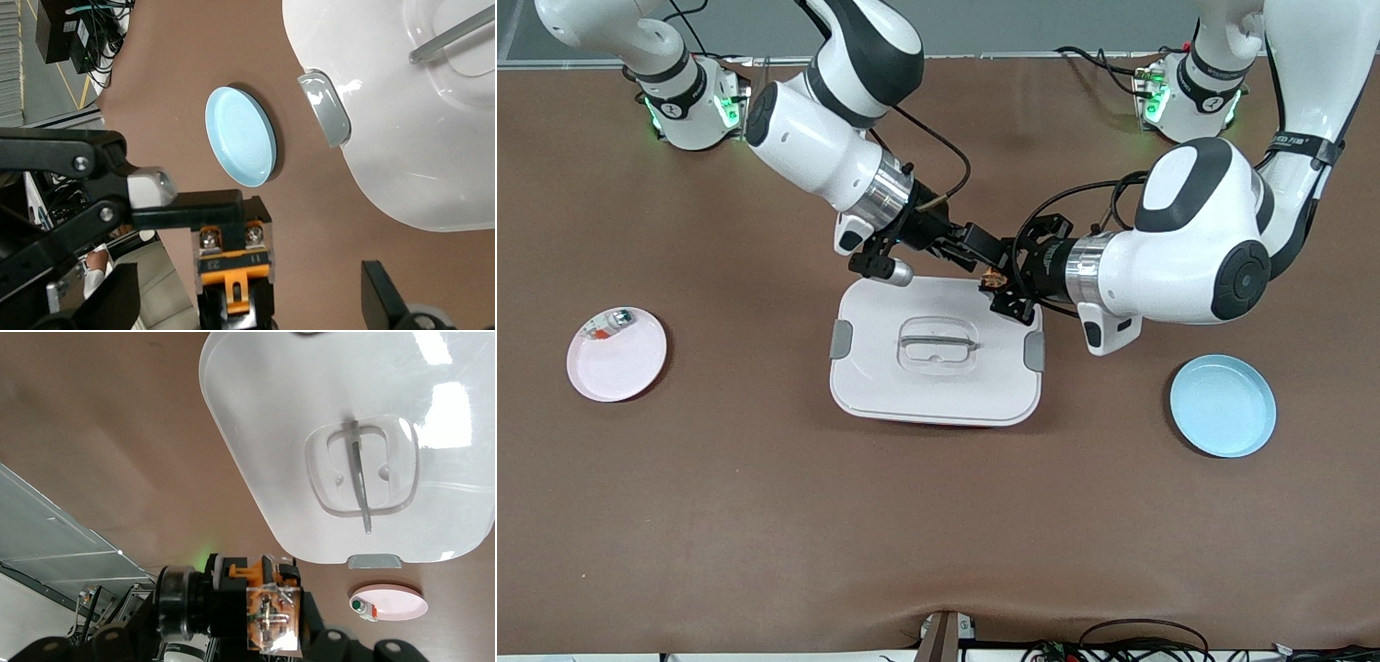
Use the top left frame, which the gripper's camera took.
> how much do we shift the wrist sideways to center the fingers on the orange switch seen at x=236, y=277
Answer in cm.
left: 1.0 centimeters
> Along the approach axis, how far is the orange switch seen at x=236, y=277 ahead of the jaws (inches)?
1.7 inches
